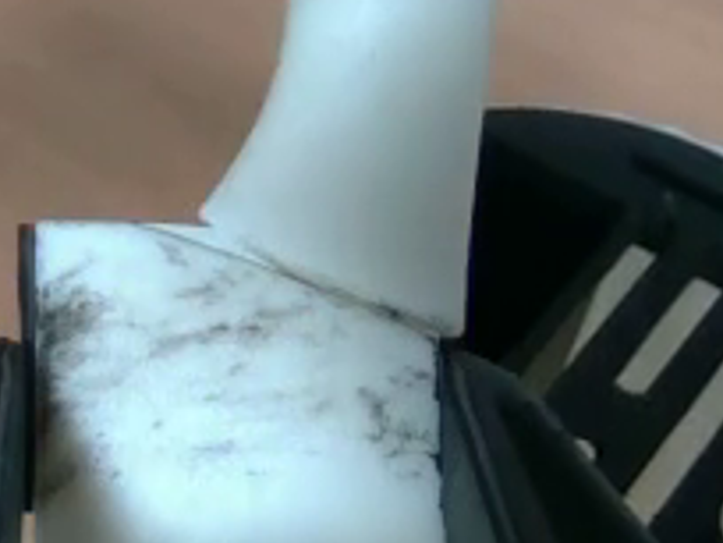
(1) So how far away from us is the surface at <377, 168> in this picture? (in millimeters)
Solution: 123 mm.
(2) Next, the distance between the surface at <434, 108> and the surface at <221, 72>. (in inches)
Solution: They're about 17.1 in apart.
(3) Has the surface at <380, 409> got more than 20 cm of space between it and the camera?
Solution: no
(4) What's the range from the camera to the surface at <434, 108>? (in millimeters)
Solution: The depth is 125 mm.
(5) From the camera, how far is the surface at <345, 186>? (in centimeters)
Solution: It's roughly 12.2 cm from the lens.
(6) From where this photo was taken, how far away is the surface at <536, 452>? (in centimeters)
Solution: Its depth is about 10.9 cm.
